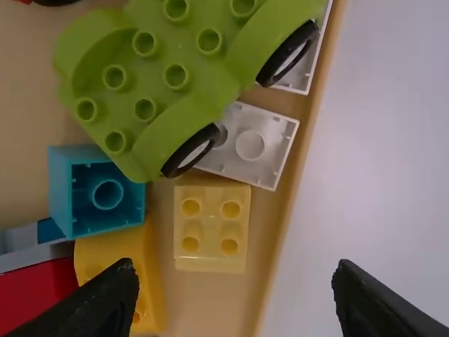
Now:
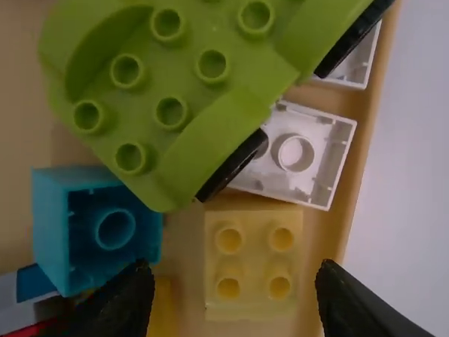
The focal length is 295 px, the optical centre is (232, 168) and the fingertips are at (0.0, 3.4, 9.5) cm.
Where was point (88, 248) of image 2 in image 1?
[87, 206]
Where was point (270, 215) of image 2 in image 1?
[222, 191]
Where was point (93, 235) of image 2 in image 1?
[90, 197]
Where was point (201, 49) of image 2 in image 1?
[168, 63]
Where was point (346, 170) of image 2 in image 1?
[290, 159]
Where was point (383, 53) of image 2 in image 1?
[323, 66]
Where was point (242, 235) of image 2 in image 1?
[200, 205]
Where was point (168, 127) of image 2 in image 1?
[142, 121]
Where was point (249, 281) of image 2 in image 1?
[206, 240]
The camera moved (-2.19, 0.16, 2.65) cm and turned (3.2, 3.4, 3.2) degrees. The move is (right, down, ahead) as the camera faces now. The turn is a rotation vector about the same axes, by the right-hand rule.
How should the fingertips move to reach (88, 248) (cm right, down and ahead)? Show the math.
In image 1: (87, 206)
Lens distortion: small
Corrected for the turn = (87, 206) rotated by (-3.2, -3.4, -3.2) degrees = (66, 233)
Parallax in x = 66 - 88 = -22 px
Pixels from centre = 66 - 232 = -166 px
Depth = (focal length * move right - pixels from centre * move ahead) / parallax = (295 * (-2.19) - (-166) * 2.65) / (-22) = (-646.05 - (-439.9)) / (-22) = -206.15 / (-22) = 9.4 cm
Right of the camera = (x - centre x) * depth / focal length = (88 - 232) * 9.4 / 295 = -4.6 cm
Down from the camera = (y - centre y) * depth / focal length = (248 - 168) * 9.4 / 295 = 2.5 cm
Offset = (right, down, depth) - fingertips = (-4.6, 2.5, 9.4) - (0.0, 3.4, 9.5) = (-4.6, -0.9, -0.1) cm
If I closed now, would that point be between the fingertips? maybe
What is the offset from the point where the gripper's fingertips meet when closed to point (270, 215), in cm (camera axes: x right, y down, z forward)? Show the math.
In image 1: (222, 191)
Lens distortion: small
Corrected for the turn = (222, 191) rotated by (-3.2, -3.4, -3.2) degrees = (206, 209)
Parallax in x = 206 - 270 = -64 px
Pixels from centre = 206 - 232 = -26 px
Depth = (focal length * move right - pixels from centre * move ahead) / parallax = (295 * (-2.19) - (-26) * 2.65) / (-64) = (-646.05 - (-68.9)) / (-64) = -577.15 / (-64) = 9.0 cm
Right of the camera = (x - centre x) * depth / focal length = (270 - 232) * 9.0 / 295 = 1.2 cm
Down from the camera = (y - centre y) * depth / focal length = (215 - 168) * 9.0 / 295 = 1.4 cm
Offset = (right, down, depth) - fingertips = (1.2, 1.4, 9.0) - (0.0, 3.4, 9.5) = (1.2, -2.0, -0.5) cm
If I closed now, would that point be between the fingertips? no
